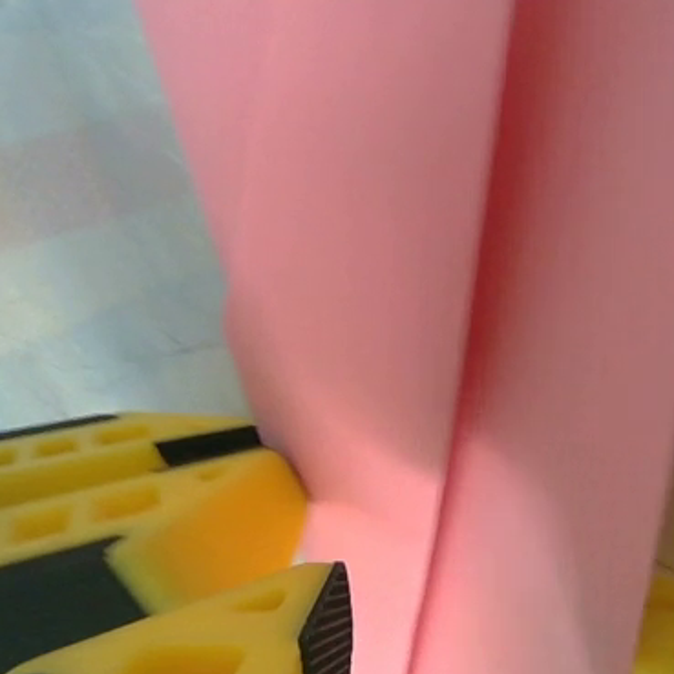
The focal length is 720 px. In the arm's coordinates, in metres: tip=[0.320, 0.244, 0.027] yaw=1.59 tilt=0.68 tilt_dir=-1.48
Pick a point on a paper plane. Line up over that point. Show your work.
Paper plane: at (473, 252)
Going straight down, the gripper lands at: (507, 545)
Offset right in the picture: about -0.008 m
Offset up in the picture: about 0.041 m
Picture right, in the arm's axes = (cos(yaw), sin(yaw)) = (cos(1.59), sin(1.59)) = (-0.019, 1.000)
Picture up, in the arm's axes = (-sin(yaw), cos(yaw)) = (-1.000, -0.019)
Move = offset right * picture right + offset up * picture up = -0.008 * (-0.019, 1.000) + 0.041 * (-1.000, -0.019) = (-0.041, -0.009) m
Target = tip + move = (0.320, 0.244) + (-0.041, -0.009) = (0.279, 0.235) m
Length of the move = sqrt((-0.041)^2 + (-0.009)^2) = 0.042 m
Lined up to begin with (within 0.02 m)? 0.042 >= 0.02, so no
